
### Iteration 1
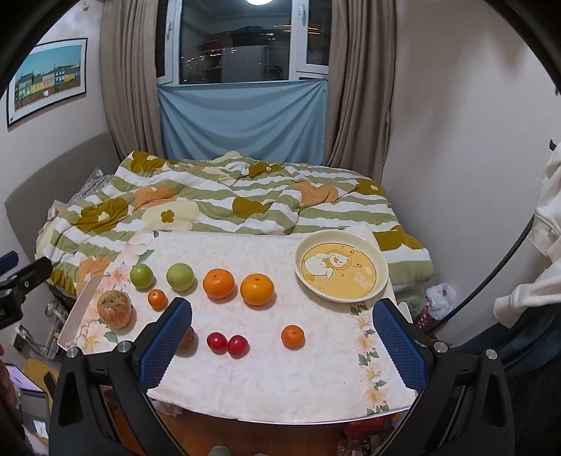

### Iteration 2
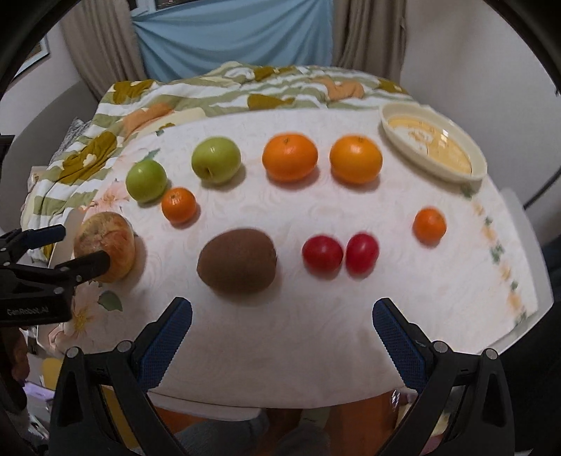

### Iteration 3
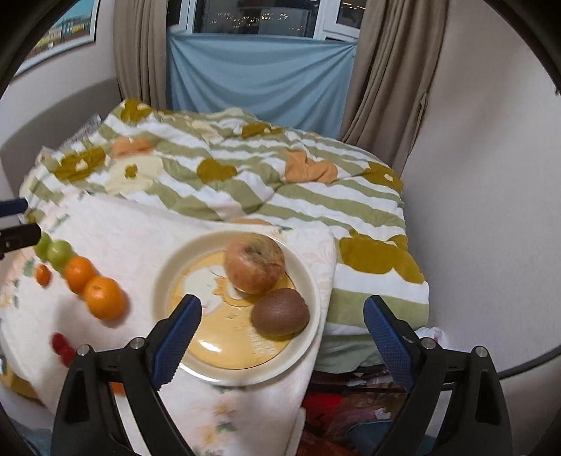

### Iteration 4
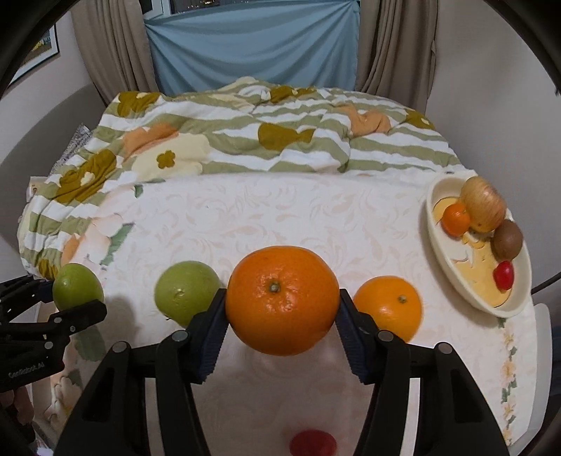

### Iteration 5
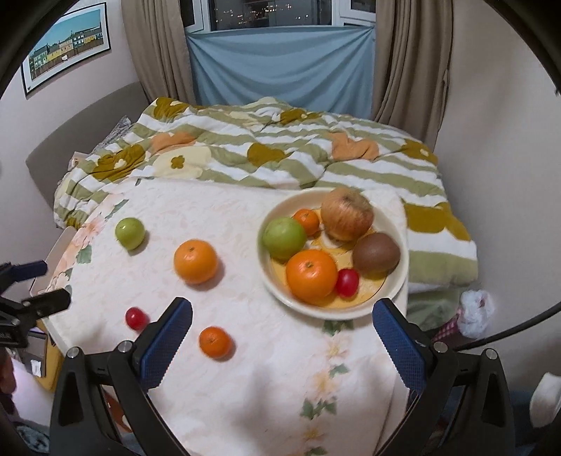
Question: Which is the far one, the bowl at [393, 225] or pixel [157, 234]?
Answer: pixel [157, 234]

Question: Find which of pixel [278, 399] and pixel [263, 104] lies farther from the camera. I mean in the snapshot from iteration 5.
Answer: pixel [263, 104]

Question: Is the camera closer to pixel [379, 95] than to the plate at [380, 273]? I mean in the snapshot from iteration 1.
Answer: No

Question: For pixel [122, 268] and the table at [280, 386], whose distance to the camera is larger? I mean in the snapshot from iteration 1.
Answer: pixel [122, 268]

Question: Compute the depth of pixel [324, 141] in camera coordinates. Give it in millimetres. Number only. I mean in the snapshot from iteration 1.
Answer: 1440

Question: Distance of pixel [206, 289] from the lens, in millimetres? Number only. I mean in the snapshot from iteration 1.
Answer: 363

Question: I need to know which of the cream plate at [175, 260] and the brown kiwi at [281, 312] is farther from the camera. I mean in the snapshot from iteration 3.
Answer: cream plate

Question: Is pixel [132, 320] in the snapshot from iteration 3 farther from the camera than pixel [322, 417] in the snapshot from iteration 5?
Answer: Yes

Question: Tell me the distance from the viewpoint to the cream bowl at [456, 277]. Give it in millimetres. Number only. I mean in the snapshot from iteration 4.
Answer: 143

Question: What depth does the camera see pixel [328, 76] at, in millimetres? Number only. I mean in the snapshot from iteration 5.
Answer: 1088

